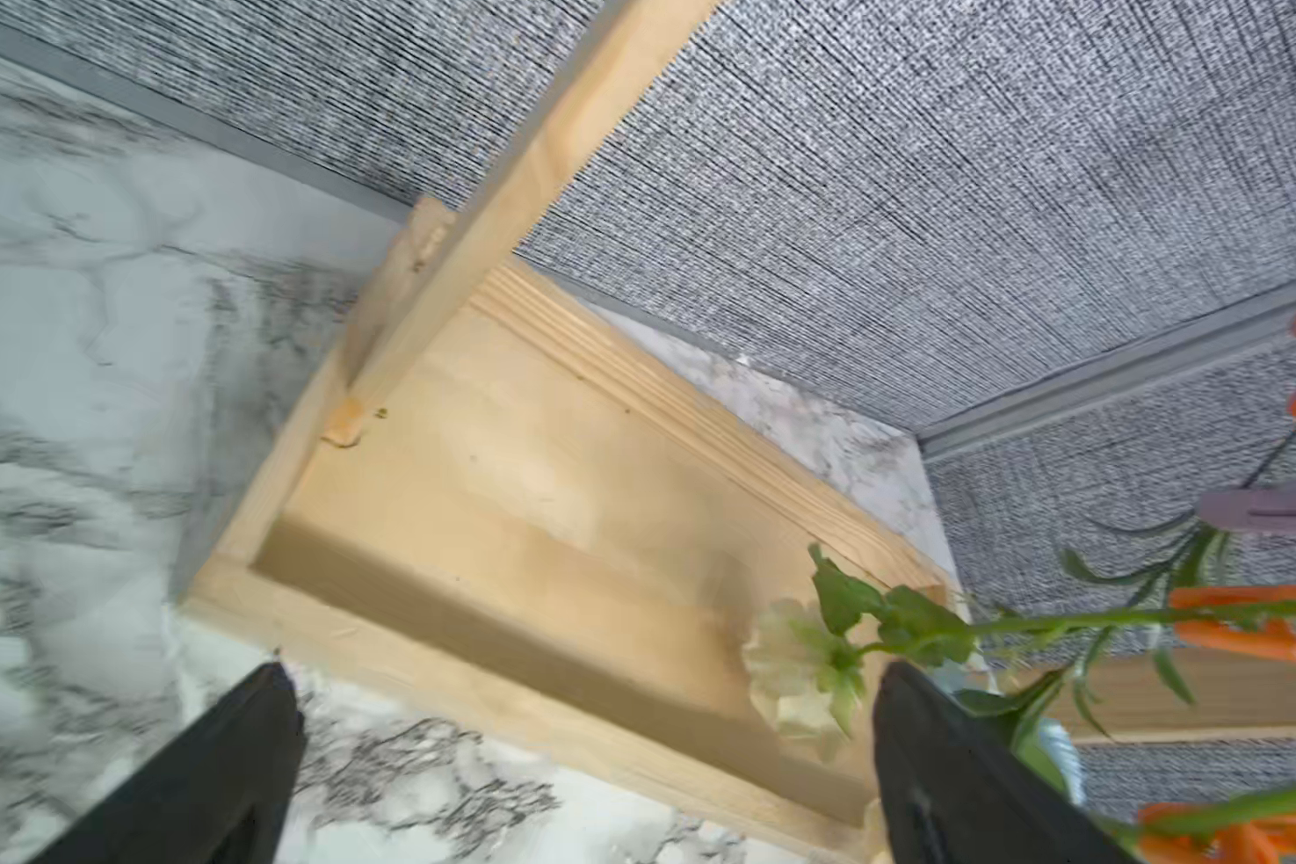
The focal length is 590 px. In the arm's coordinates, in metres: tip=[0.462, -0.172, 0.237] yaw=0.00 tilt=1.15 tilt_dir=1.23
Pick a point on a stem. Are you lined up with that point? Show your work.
Stem: pixel (1207, 823)
Going straight down, the gripper lands at: (255, 734)
Error right in the picture ≈ 0.205 m
Error up in the picture ≈ -0.025 m
Picture right, in the arm's axes = (cos(yaw), sin(yaw)) = (cos(0.00), sin(0.00)) = (1.000, 0.000)
Picture up, in the arm's axes = (-sin(yaw), cos(yaw)) = (0.000, 1.000)
Move = error right * picture right + error up * picture up = 0.205 * (1.000, 0.000) + (-0.025) * (0.000, 1.000) = (0.205, -0.025) m
Goal = tip + move = (0.462, -0.172) + (0.205, -0.025) = (0.667, -0.197) m
Length of the move = sqrt(0.205^2 + (-0.025)^2) = 0.207 m
Lined up (within 0.02 m)? 0.207 >= 0.02, so no
